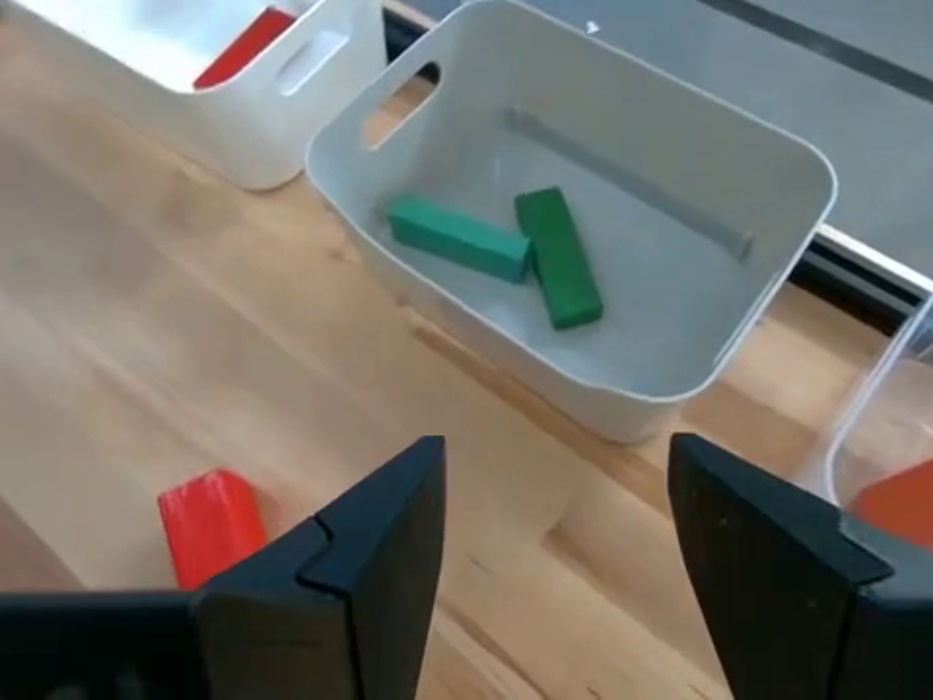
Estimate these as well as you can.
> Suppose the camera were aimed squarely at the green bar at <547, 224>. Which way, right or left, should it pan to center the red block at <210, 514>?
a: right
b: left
b
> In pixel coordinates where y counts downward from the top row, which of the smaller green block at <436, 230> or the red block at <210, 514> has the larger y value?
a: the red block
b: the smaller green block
a
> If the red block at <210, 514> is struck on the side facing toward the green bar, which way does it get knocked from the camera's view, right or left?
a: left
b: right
a
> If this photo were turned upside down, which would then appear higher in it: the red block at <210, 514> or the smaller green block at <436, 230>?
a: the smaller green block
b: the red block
b
